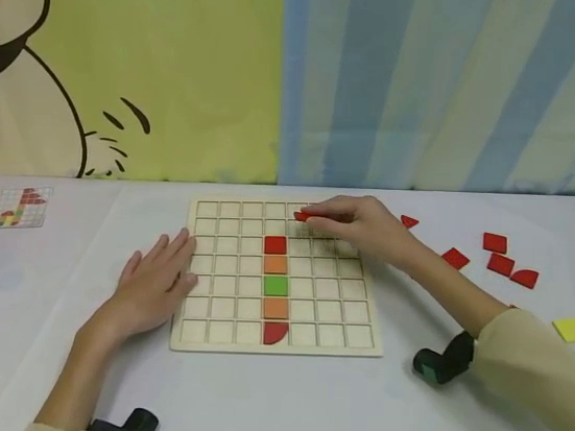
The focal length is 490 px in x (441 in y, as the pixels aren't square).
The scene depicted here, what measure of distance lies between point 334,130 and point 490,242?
0.25m

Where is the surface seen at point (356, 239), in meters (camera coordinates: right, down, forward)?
(0.071, 0.027, 0.526)

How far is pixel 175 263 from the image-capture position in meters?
0.55

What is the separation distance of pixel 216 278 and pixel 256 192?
0.483 feet

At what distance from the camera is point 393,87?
1.702 feet

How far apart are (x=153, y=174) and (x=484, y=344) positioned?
17.36 inches

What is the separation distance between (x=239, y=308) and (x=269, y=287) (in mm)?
43

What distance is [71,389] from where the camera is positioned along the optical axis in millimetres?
425

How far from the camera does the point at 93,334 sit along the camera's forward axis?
0.46 m

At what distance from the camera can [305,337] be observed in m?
0.54

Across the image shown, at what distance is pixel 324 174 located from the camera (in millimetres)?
635

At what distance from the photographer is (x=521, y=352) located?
0.43 m

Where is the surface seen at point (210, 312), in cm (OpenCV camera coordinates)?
(-8.5, 11.7, 55.0)

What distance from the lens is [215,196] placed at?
647mm

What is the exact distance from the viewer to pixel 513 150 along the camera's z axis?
2.051 ft

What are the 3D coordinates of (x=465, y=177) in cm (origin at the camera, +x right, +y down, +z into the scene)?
(23.0, -5.7, 66.1)

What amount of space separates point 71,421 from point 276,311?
0.747 feet

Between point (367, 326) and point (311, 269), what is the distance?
0.299 feet
